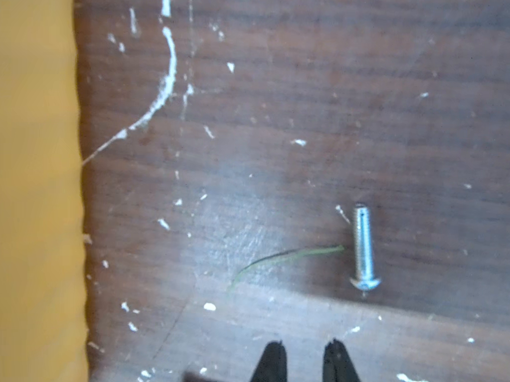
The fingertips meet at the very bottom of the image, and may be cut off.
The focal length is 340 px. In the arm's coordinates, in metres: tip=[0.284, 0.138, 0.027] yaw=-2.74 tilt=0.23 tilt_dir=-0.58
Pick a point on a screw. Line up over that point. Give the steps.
Screw: at (366, 282)
Going straight down, the gripper lands at: (307, 317)
Gap right in the picture ≈ 0.019 m
Gap up in the picture ≈ 0.015 m
Picture right, in the arm's axes = (cos(yaw), sin(yaw)) = (cos(-2.74), sin(-2.74)) = (-0.920, -0.391)
Picture up, in the arm's axes = (-sin(yaw), cos(yaw)) = (0.391, -0.920)
Move = gap right × picture right + gap up × picture up = 0.019 × (-0.920, -0.391) + 0.015 × (0.391, -0.920) = (-0.012, -0.021) m
Target = tip + move = (0.284, 0.138) + (-0.012, -0.021) = (0.272, 0.117) m
Length of the move = √((-0.012)² + (-0.021)²) = 0.024 m
Lined up to begin with (within 0.02 m)? 0.024 ≥ 0.02, so no
